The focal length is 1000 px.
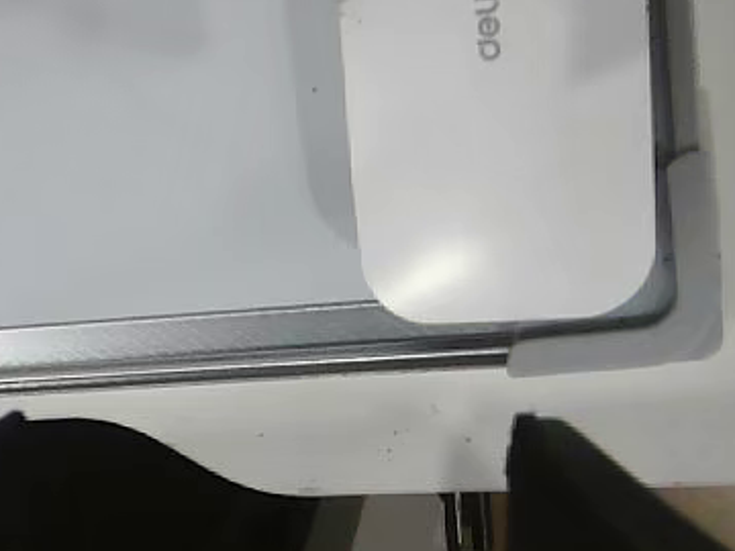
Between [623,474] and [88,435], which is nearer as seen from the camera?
[623,474]

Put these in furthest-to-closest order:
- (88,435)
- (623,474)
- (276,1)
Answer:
(88,435), (276,1), (623,474)

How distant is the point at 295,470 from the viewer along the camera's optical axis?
26.6cm

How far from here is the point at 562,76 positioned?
205 mm

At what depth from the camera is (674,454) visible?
255 mm

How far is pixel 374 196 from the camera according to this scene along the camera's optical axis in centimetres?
21.5

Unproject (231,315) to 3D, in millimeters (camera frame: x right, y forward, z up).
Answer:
(-34, 252, -10)

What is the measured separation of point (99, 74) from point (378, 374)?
4.07 inches

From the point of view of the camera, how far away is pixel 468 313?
0.22 metres

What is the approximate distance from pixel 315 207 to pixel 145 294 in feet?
0.17

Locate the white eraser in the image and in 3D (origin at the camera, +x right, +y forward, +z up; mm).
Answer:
[499, 72], at (26, 206, 41)

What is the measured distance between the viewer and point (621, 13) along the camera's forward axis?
20.2 cm

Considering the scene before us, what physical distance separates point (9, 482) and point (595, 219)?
0.447 feet

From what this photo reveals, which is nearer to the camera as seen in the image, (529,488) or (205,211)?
(529,488)

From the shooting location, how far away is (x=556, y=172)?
0.21 m

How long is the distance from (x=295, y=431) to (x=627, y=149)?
4.43 inches

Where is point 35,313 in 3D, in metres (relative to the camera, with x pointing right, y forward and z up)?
(-0.088, 0.259, -0.010)

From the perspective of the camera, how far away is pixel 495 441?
0.26 metres
